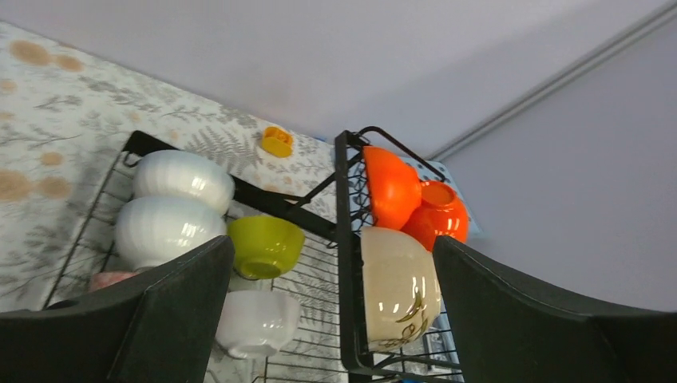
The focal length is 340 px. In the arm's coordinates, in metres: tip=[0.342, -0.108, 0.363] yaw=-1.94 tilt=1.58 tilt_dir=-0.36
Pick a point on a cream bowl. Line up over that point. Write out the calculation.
Cream bowl: at (402, 294)
Spot straight below the gripper: (105, 379)
Gap right in the picture ≈ 0.128 m
Gap up in the picture ≈ 0.036 m
Picture right, in the arm's axes = (cos(yaw), sin(yaw)) = (cos(-1.94), sin(-1.94)) = (-0.361, -0.933)
Picture up, in the arm's axes = (-sin(yaw), cos(yaw)) = (0.933, -0.361)
Move = gap right * picture right + gap up * picture up = 0.128 * (-0.361, -0.933) + 0.036 * (0.933, -0.361) = (-0.013, -0.132) m
Target = tip + move = (0.342, -0.108) + (-0.013, -0.132) = (0.329, -0.240) m
Length of the move = sqrt((-0.013)^2 + (-0.132)^2) = 0.133 m
Lined up already (within 0.02 m)? 0.133 >= 0.02, so no
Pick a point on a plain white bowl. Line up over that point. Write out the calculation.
Plain white bowl: at (177, 173)
Spot straight below the gripper: (105, 379)
Gap right in the picture ≈ -0.034 m (measured in the arm's xy plane; from this camera angle, the point appears right of the landing spot)
Gap up in the picture ≈ 0.183 m
Picture right, in the arm's axes = (cos(yaw), sin(yaw)) = (cos(-1.94), sin(-1.94)) = (-0.361, -0.933)
Picture up, in the arm's axes = (-sin(yaw), cos(yaw)) = (0.933, -0.361)
Move = gap right * picture right + gap up * picture up = -0.034 * (-0.361, -0.933) + 0.183 * (0.933, -0.361) = (0.183, -0.034) m
Target = tip + move = (0.342, -0.108) + (0.183, -0.034) = (0.525, -0.142) m
Length of the move = sqrt(0.183^2 + (-0.034)^2) = 0.186 m
Lined up already (within 0.02 m)? 0.186 >= 0.02, so no
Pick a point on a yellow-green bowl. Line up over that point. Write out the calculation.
Yellow-green bowl: at (269, 239)
Spot straight below the gripper: (105, 379)
Gap right in the picture ≈ 0.100 m
Gap up in the picture ≈ 0.163 m
Picture right, in the arm's axes = (cos(yaw), sin(yaw)) = (cos(-1.94), sin(-1.94)) = (-0.361, -0.933)
Picture up, in the arm's axes = (-sin(yaw), cos(yaw)) = (0.933, -0.361)
Move = gap right * picture right + gap up * picture up = 0.100 * (-0.361, -0.933) + 0.163 * (0.933, -0.361) = (0.116, -0.152) m
Target = tip + move = (0.342, -0.108) + (0.116, -0.152) = (0.458, -0.260) m
Length of the move = sqrt(0.116^2 + (-0.152)^2) = 0.191 m
Lined up already (within 0.02 m)? 0.191 >= 0.02, so no
